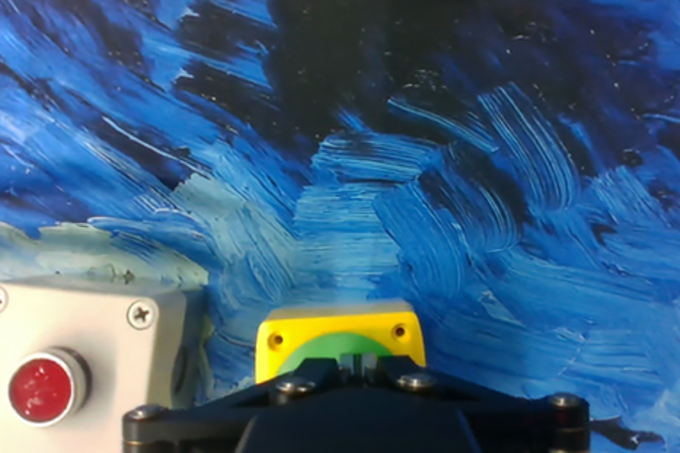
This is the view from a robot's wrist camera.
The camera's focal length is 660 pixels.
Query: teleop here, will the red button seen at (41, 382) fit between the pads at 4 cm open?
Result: Yes.
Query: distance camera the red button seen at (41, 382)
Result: 25.0 cm.
